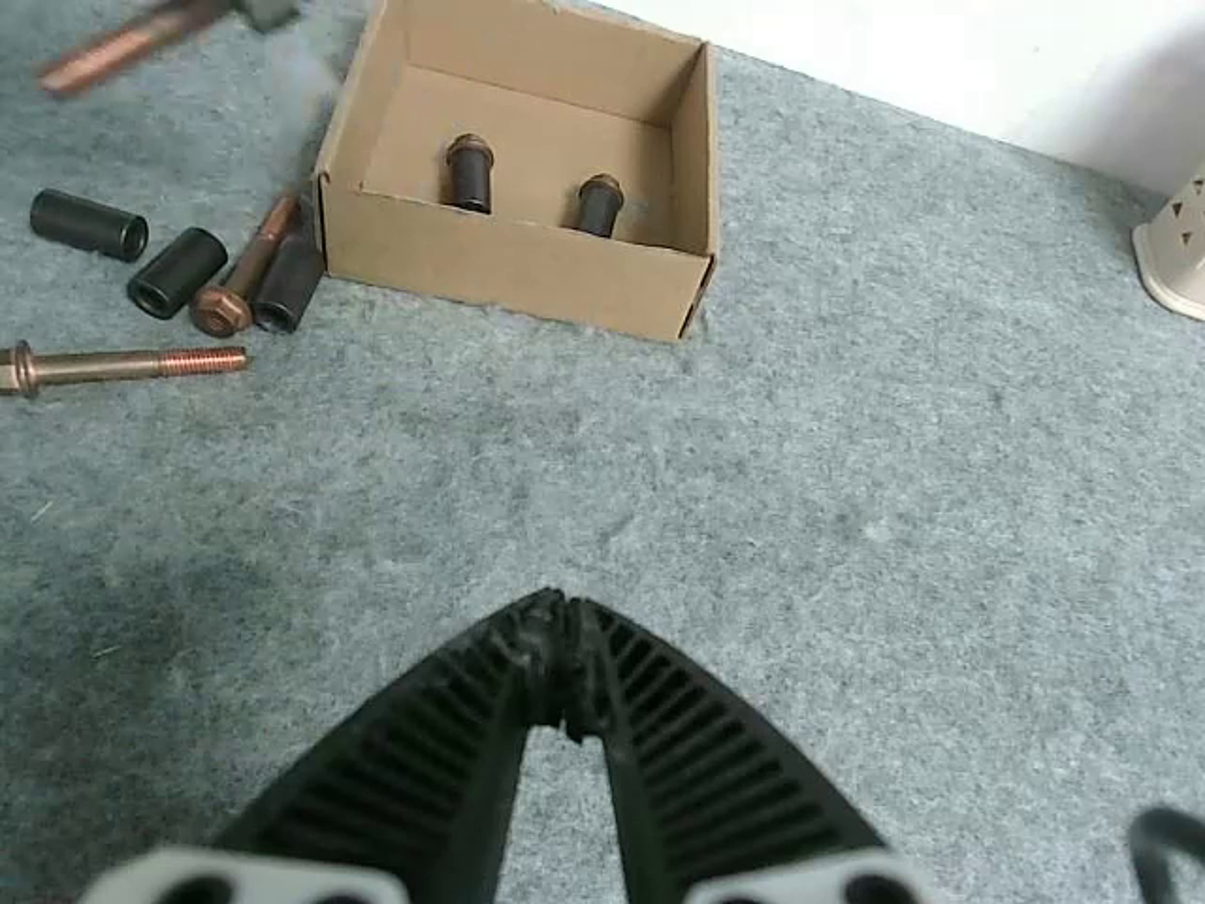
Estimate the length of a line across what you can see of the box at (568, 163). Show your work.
True size ≈ 15.0 cm
Opposite edges: (334, 118), (717, 193)
Apparent size = √((717 − 334)² + (193 − 118)²) = 390 px
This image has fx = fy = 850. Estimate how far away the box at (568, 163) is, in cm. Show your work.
Distance from the camera = focal length × true size ÷ apparent size = 850 × 15.0 ÷ 390 = 32.7 cm
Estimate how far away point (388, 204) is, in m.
0.307
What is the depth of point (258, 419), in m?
0.297
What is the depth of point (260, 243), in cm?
32.8
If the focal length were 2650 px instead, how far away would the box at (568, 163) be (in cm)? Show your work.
Distance from the camera = focal length × true size ÷ apparent size = 2650 × 15.0 ÷ 390 = 101.9 cm
